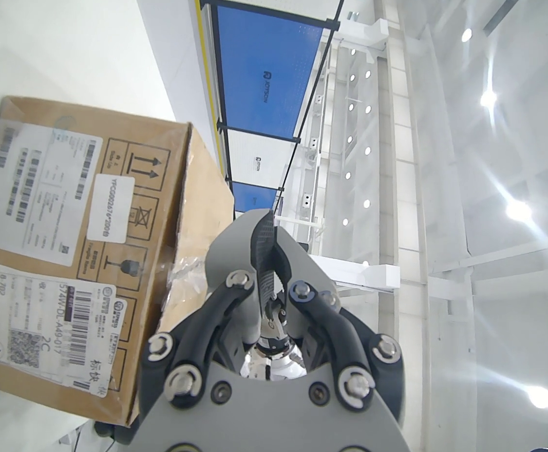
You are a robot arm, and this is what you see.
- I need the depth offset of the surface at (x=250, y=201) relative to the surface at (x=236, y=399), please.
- 4.52 m
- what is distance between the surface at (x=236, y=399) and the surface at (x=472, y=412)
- 5.45 m
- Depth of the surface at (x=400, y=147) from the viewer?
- 5.46 m
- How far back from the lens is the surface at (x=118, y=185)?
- 0.17 m
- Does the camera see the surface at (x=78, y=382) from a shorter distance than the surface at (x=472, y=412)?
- Yep
